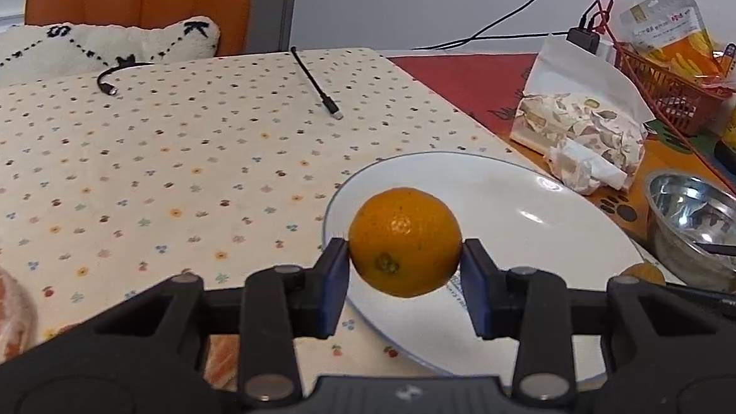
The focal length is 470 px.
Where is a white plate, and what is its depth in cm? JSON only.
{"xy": [514, 216], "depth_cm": 34.4}
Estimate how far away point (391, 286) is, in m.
0.145
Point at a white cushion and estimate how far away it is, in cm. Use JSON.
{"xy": [98, 48], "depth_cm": 69.5}
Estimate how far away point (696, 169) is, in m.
0.552
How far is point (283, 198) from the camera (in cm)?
33.2
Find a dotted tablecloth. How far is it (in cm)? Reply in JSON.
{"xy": [129, 159], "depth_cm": 32.8}
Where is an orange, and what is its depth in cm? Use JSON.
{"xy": [405, 242], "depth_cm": 14.1}
